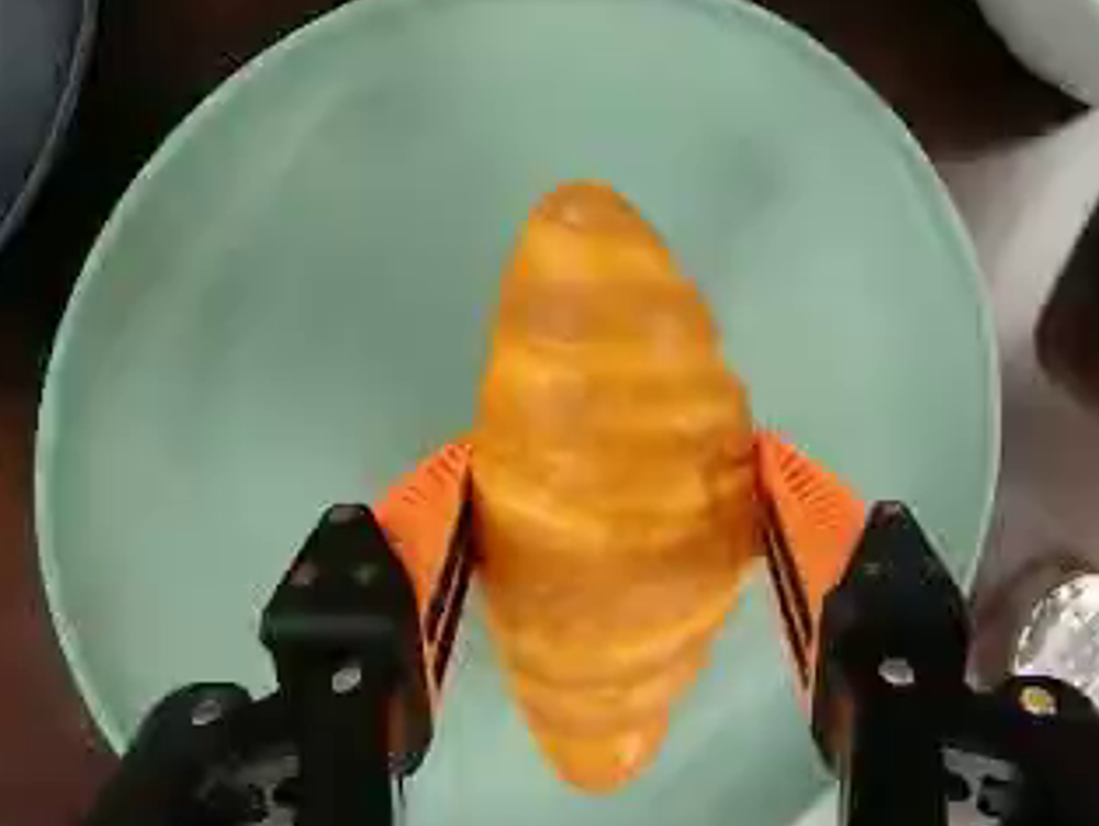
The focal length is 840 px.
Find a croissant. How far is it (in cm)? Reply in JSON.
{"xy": [610, 411], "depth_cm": 16.2}
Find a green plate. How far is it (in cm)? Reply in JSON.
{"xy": [271, 341], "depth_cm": 20.1}
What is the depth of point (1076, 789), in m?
0.11
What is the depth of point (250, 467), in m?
0.20
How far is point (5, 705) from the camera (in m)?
0.20
